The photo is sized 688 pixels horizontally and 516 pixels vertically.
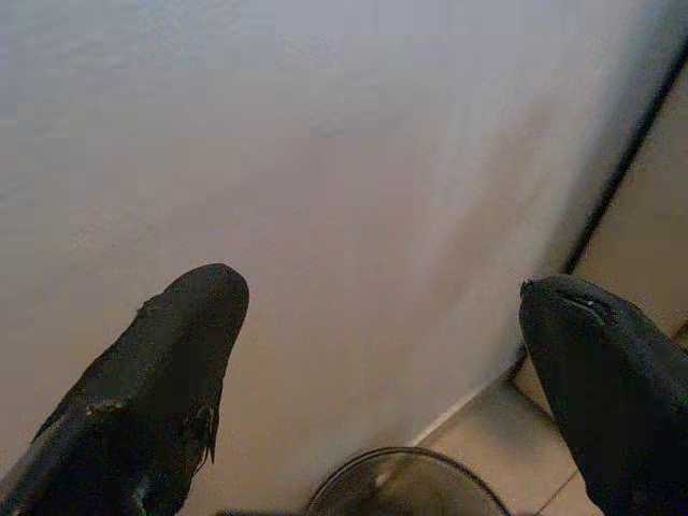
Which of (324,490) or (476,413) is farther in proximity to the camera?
(476,413)

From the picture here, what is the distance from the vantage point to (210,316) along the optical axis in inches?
3.13

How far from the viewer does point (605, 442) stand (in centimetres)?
7.1

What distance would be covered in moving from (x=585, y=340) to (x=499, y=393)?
2.776 feet

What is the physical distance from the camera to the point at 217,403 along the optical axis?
8.3 cm

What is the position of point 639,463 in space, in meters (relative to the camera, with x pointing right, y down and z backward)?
(0.043, 0.030, -0.064)

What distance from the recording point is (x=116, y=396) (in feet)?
0.195

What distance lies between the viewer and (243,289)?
0.100 meters

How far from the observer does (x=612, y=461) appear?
2.71 inches

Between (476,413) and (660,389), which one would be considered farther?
(476,413)

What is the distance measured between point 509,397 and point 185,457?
87.9 cm

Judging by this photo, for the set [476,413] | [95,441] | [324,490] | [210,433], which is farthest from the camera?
[476,413]

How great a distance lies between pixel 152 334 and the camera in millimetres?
69

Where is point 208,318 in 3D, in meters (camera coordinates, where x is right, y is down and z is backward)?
(-0.025, 0.011, -0.079)

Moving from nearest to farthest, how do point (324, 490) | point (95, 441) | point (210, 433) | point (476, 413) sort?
point (95, 441), point (210, 433), point (324, 490), point (476, 413)

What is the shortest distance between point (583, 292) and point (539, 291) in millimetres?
12

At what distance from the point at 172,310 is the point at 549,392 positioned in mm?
74

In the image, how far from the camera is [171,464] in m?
0.067

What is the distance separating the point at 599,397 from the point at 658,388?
12 millimetres

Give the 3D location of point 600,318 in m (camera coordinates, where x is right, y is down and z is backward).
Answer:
(0.043, 0.010, -0.074)

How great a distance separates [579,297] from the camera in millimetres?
81
